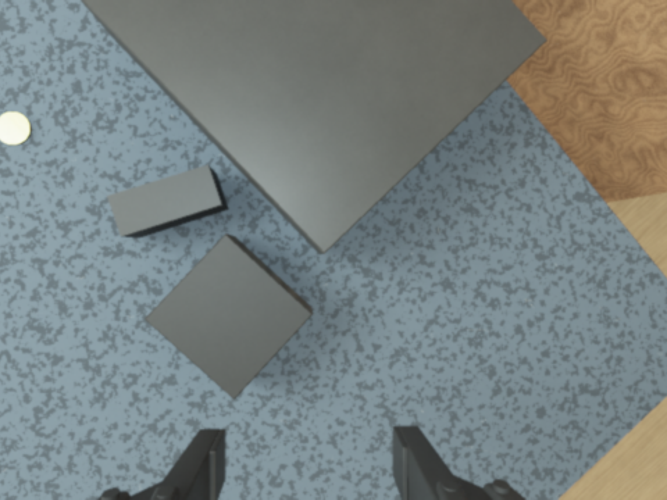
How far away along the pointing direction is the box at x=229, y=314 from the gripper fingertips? ~0.063 meters.
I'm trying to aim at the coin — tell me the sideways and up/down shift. Left: 0.183 meters, up: 0.156 meters.
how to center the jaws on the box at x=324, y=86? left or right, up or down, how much Right: 0.008 meters, up: 0.167 meters.
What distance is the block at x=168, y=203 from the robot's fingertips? ~0.152 meters.
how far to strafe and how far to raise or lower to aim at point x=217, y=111 Left: 0.048 meters, up: 0.152 meters.
